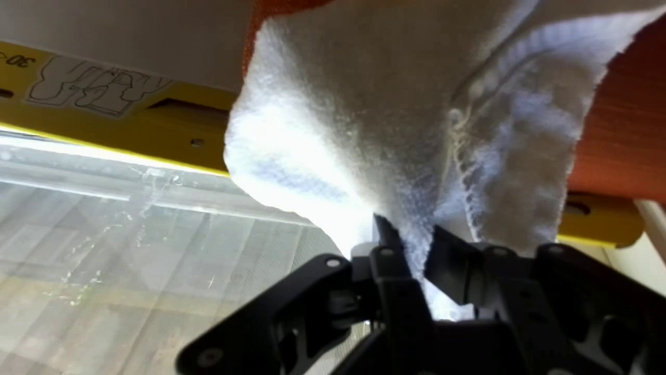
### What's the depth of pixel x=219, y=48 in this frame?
35.9 centimetres

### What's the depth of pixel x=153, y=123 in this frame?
28.2 centimetres

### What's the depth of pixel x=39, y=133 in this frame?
26.0 centimetres

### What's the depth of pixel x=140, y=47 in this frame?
34.4 centimetres

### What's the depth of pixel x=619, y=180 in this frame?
25.5 centimetres

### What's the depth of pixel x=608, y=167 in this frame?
24.8 centimetres

